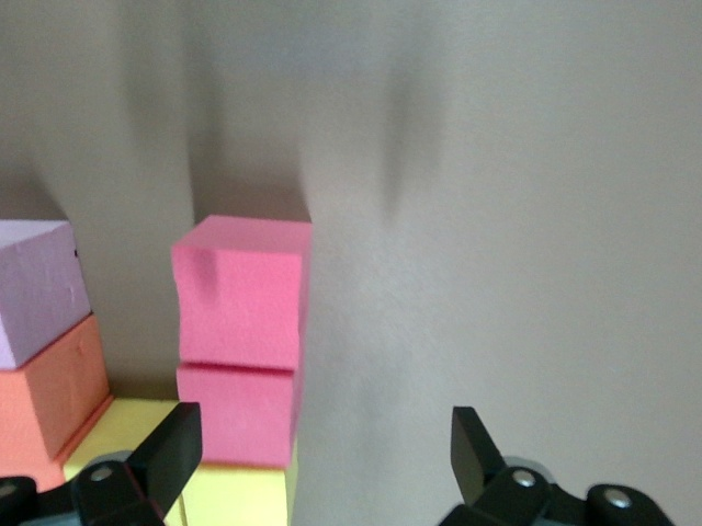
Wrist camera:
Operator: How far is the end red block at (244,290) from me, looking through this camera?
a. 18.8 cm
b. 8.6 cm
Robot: a.
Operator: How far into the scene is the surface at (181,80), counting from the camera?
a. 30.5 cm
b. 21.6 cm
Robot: b.
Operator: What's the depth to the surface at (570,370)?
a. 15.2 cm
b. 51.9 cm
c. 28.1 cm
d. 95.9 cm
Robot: c.
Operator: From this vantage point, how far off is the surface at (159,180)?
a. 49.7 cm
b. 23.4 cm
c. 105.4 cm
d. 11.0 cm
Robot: b.
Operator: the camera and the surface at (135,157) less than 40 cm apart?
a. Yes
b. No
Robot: a.
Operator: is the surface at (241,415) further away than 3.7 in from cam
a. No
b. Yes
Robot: b.
